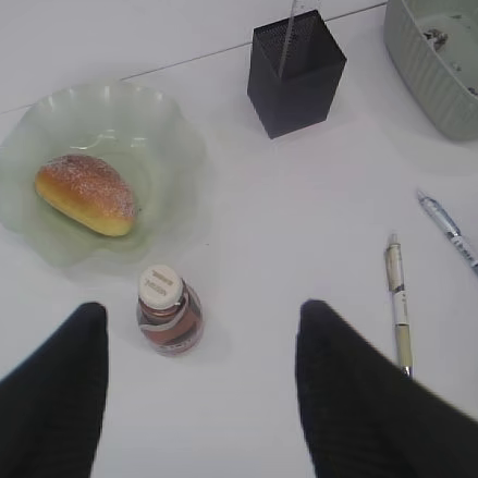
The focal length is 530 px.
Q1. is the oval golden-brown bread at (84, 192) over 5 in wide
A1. Nope

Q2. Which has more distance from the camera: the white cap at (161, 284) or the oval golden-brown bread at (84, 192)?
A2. The oval golden-brown bread is the more distant one.

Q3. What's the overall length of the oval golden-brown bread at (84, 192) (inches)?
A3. It comes to about 4.2 in.

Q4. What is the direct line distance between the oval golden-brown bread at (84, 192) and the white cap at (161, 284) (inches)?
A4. Approximately 7.3 in.

